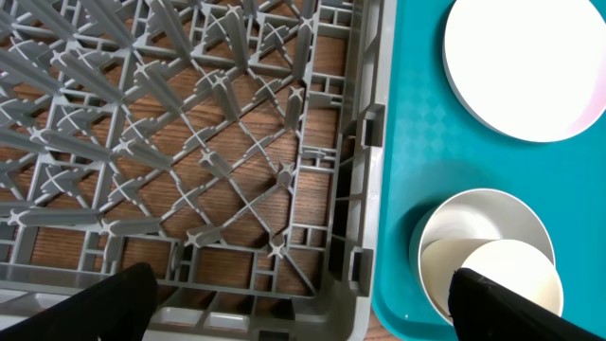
Would cropping away the left half of this picture keep the part of the teal tray at [449, 156] in view?
Options: no | yes
yes
If someone slid the white cup at [506, 260] farther out on the gripper's same side, would it move right or left as seen by the camera?
Options: right | left
right
